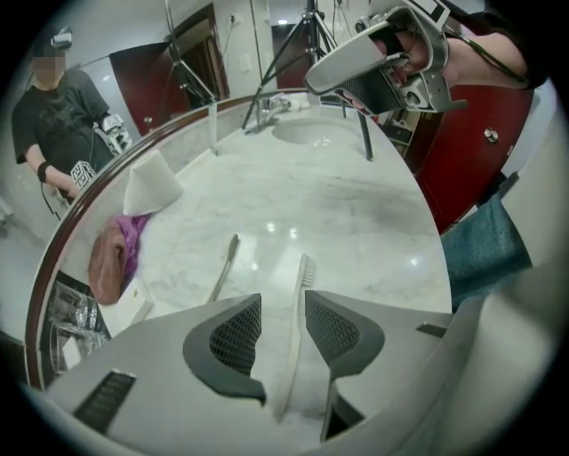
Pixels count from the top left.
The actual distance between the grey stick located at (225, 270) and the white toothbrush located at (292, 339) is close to 105 mm.
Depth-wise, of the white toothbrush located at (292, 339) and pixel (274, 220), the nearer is the white toothbrush located at (292, 339).
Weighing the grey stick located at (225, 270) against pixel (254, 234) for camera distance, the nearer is the grey stick located at (225, 270).
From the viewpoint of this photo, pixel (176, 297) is 130 mm away.
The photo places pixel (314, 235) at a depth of 168 mm.
